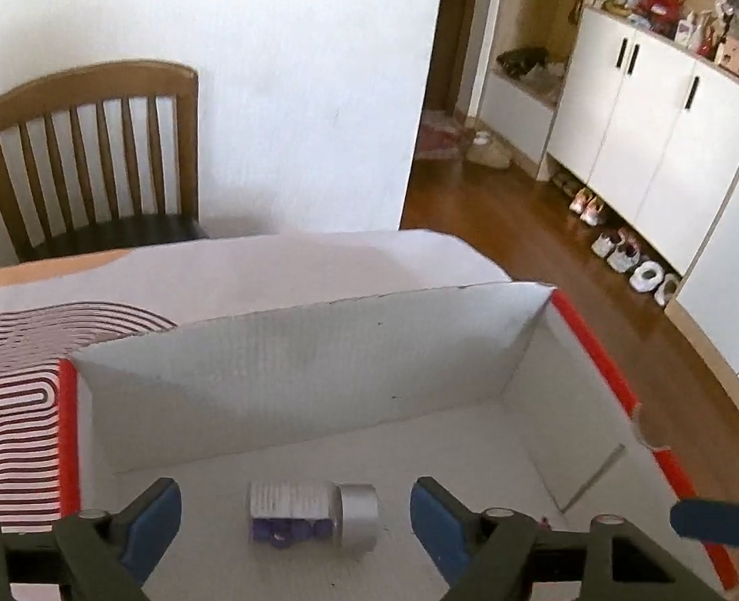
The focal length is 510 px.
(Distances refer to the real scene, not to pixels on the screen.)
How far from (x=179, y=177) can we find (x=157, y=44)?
294mm

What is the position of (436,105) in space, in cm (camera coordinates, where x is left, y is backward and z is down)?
(-41.7, -285.6, -115.8)

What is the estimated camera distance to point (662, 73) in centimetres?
160.7

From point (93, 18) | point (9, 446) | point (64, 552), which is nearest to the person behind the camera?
point (64, 552)

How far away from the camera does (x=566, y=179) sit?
7.803ft

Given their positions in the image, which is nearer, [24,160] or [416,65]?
[24,160]

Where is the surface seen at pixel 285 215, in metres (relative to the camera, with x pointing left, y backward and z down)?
(0.202, -1.225, -0.210)

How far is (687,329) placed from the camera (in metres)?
1.717

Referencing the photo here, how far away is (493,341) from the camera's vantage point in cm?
30.8

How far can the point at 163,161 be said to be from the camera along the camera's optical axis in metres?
0.987

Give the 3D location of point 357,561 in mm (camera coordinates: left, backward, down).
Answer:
(3, -251, 141)

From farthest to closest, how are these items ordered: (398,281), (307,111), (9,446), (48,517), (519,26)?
(519,26)
(307,111)
(398,281)
(9,446)
(48,517)

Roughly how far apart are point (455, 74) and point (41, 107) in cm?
248.1

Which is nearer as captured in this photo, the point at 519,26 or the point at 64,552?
the point at 64,552

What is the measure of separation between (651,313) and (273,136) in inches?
62.59

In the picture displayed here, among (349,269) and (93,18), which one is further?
(93,18)

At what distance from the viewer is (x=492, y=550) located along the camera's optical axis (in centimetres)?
8.7

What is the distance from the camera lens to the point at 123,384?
0.727 feet

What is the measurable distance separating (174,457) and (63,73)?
2.808ft

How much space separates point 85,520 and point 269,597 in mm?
180

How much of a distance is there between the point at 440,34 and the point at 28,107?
2366 mm

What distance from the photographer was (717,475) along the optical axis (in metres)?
1.275

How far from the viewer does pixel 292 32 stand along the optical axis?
0.932 meters
